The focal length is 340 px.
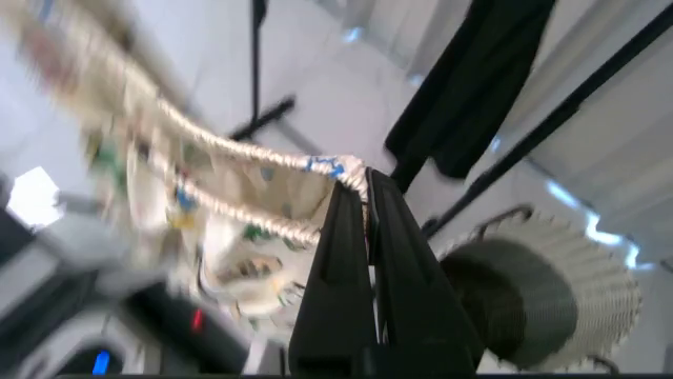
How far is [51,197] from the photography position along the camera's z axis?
3.283 ft

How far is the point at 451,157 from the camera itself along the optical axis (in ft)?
1.98

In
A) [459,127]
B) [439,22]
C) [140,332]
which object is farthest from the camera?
[439,22]

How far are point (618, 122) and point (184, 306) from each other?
1.45m

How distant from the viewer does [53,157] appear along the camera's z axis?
3.461ft

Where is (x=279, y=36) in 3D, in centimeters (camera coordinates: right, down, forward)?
(-24.9, -70.5, 154.6)

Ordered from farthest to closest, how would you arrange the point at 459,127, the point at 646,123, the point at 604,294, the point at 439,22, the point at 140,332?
the point at 439,22 → the point at 646,123 → the point at 604,294 → the point at 140,332 → the point at 459,127

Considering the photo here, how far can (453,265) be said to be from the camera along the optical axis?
1.05 metres

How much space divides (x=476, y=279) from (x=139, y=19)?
1.65m

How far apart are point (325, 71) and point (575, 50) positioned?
3.021ft

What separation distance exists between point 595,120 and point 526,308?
2.429 ft

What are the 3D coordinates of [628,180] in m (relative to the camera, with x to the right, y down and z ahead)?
(1.086, -0.042, 1.245)

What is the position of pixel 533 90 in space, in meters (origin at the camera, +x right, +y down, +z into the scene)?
(0.751, -0.382, 1.274)

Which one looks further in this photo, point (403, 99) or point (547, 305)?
point (403, 99)

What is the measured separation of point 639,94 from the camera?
1.07 m

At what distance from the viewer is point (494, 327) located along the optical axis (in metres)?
1.03

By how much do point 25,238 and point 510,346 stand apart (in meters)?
1.38

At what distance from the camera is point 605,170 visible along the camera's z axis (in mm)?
1280

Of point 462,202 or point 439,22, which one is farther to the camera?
point 439,22

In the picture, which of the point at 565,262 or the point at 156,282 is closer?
the point at 156,282

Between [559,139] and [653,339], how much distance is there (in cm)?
77.3

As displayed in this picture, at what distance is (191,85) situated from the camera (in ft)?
4.28

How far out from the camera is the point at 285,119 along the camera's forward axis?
1322 millimetres
